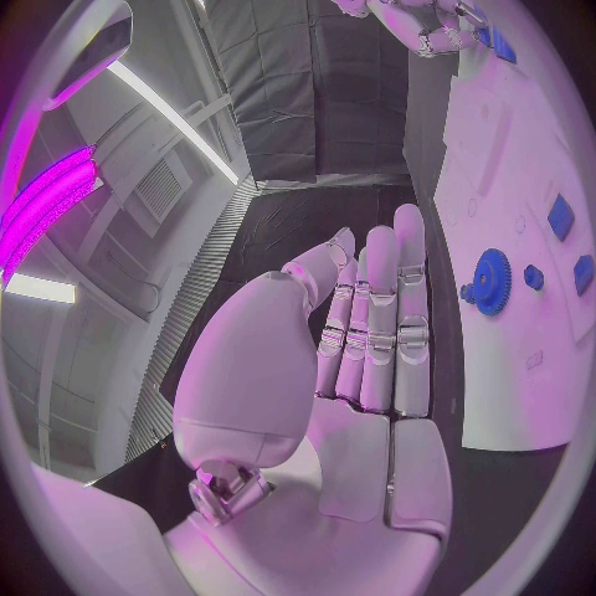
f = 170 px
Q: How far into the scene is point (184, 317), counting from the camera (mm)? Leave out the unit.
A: 1036
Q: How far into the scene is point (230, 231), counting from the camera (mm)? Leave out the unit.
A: 1282
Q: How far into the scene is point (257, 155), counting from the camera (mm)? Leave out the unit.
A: 1086
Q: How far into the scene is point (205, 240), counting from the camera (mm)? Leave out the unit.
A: 1371
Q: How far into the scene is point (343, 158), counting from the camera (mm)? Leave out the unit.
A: 966
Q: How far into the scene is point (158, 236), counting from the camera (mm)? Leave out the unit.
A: 1395
